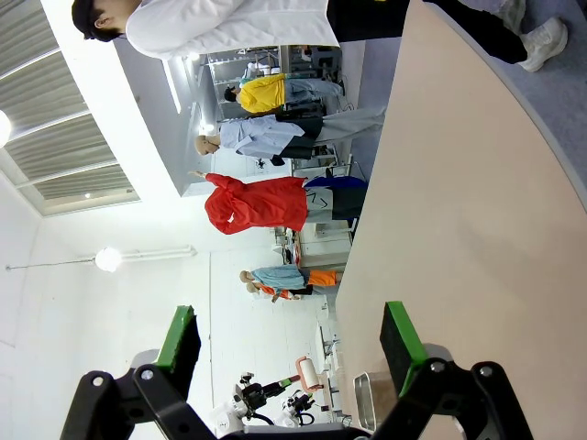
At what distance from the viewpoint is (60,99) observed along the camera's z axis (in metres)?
3.03

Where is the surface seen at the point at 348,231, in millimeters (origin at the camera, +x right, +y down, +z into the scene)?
(887, 114, 5483)

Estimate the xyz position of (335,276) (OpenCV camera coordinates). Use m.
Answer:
(0.603, 0.774, 4.897)

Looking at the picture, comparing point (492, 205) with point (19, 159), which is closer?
point (492, 205)

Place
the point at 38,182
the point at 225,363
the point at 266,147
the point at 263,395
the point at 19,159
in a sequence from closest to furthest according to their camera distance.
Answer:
the point at 263,395 → the point at 266,147 → the point at 19,159 → the point at 38,182 → the point at 225,363

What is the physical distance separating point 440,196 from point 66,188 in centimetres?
548.3

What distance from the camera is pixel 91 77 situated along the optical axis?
97.21 inches

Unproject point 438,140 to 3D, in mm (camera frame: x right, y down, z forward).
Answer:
(166, -97, 349)

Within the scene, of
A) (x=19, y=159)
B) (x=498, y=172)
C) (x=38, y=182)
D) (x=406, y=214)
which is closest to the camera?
(x=498, y=172)

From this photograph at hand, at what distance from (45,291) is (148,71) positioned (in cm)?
369.9

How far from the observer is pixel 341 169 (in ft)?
16.26

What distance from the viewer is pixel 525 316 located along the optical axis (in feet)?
0.73

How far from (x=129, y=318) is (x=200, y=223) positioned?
6.868 feet

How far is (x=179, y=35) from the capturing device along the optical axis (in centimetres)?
80.6

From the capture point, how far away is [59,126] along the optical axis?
3327 mm

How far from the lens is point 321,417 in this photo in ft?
14.03

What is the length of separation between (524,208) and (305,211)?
2.66m

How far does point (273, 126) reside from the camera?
2448 millimetres

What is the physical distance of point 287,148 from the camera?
2562 mm

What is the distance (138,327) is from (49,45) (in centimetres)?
444.9

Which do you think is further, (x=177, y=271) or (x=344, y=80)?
(x=177, y=271)

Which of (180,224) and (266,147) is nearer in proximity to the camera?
(266,147)

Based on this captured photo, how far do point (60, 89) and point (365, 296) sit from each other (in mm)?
3966
